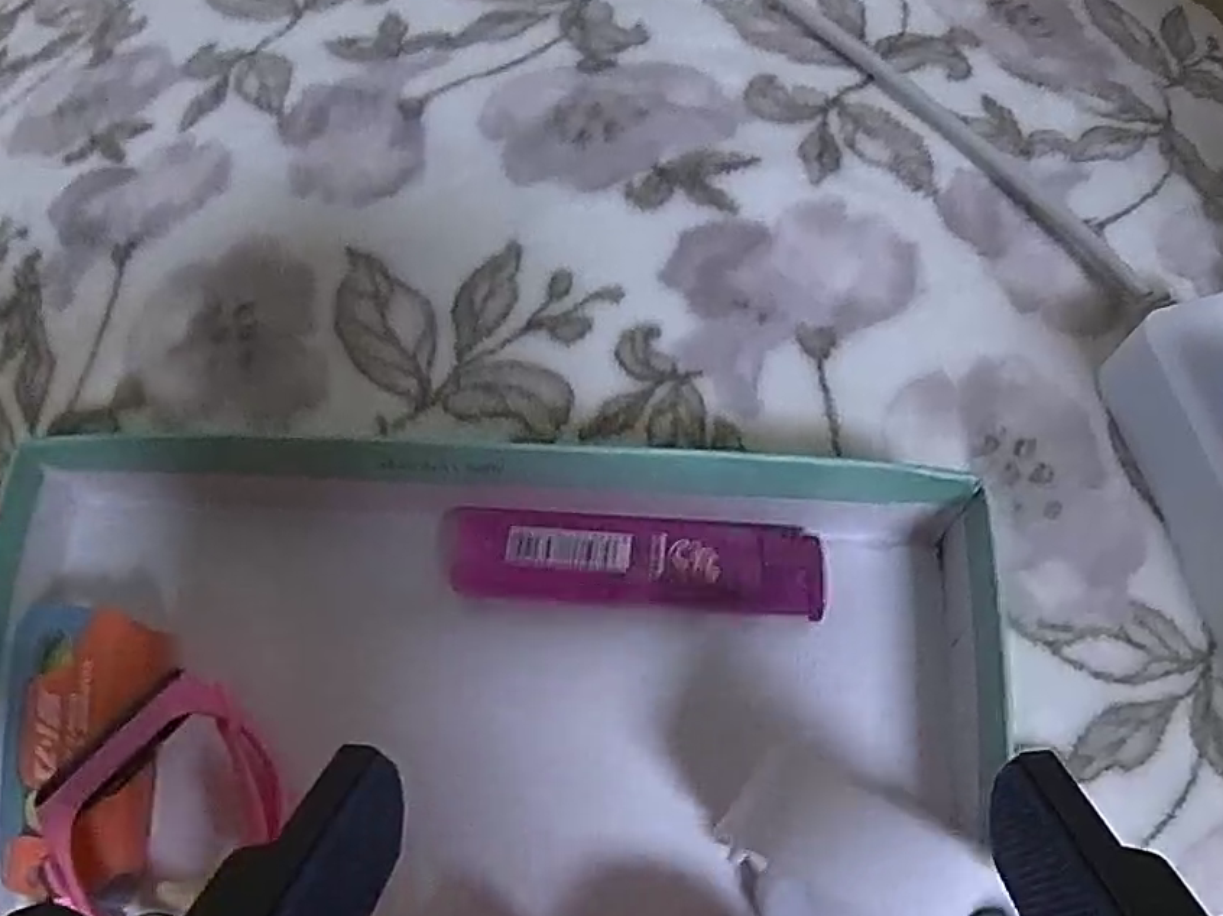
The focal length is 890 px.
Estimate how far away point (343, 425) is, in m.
0.21
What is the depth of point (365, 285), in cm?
22.7
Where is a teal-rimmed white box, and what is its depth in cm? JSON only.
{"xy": [977, 598], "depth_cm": 17.7}
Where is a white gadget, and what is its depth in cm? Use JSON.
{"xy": [859, 866], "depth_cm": 13.2}
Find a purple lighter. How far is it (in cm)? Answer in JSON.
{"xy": [639, 572], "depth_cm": 18.7}
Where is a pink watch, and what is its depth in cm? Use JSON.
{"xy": [164, 785], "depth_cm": 17.5}
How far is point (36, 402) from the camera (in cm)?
21.2
